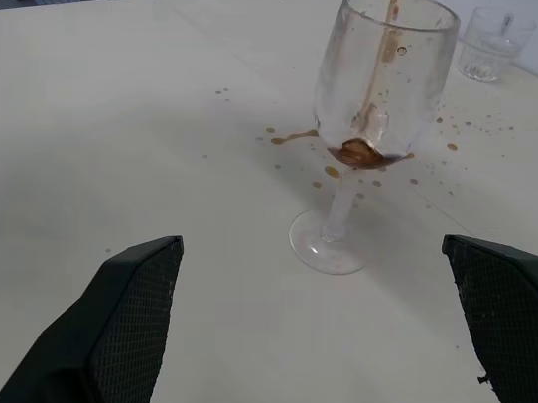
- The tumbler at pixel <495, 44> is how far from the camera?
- 20.8 inches
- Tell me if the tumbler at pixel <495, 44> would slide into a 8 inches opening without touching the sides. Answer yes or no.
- Yes
